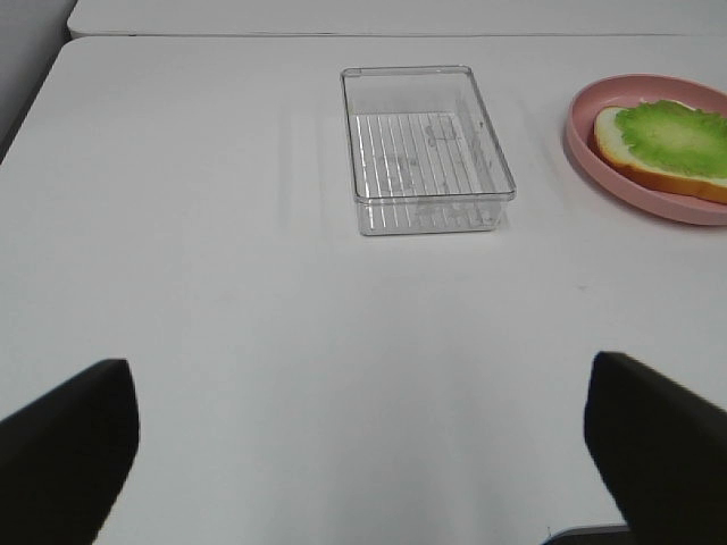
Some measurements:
**Question:** How far off is the spot at pixel x=178, y=401 from the spot at pixel x=166, y=26? (Unit: m)
**Answer:** 0.502 metres

**Question:** Compared with the spot at pixel x=361, y=525, is the spot at pixel x=220, y=277 farther from the camera? True or false?
**Answer:** True

**Question:** Do you think the spot at pixel x=166, y=26 or the spot at pixel x=178, y=401 is closer to the camera?
**Answer:** The spot at pixel x=178, y=401

**Question:** Give me the range from the camera to the spot at pixel x=715, y=321. (Unit: m)
**Answer:** 0.433 metres

**Question:** Quick sanity check: the spot at pixel x=95, y=128 more than 0.87 metres out from the camera? True or false?
**Answer:** False

**Question:** How much distance separates the camera from the spot at pixel x=478, y=35? (Unit: m)
**Answer:** 0.702 metres

**Question:** Taking depth into account, what's the distance between the spot at pixel x=220, y=277 and the spot at pixel x=95, y=128? (Unit: m)
**Answer:** 0.238 metres

